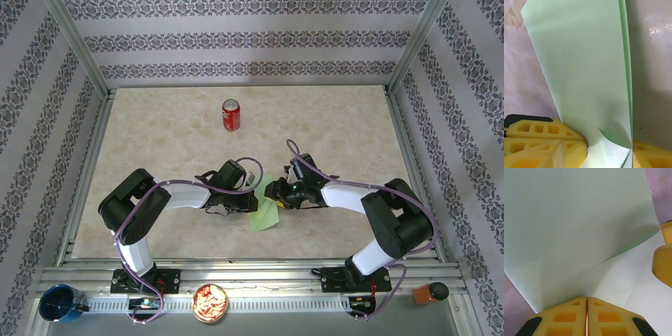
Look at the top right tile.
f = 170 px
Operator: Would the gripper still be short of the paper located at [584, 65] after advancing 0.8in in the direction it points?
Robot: Yes.
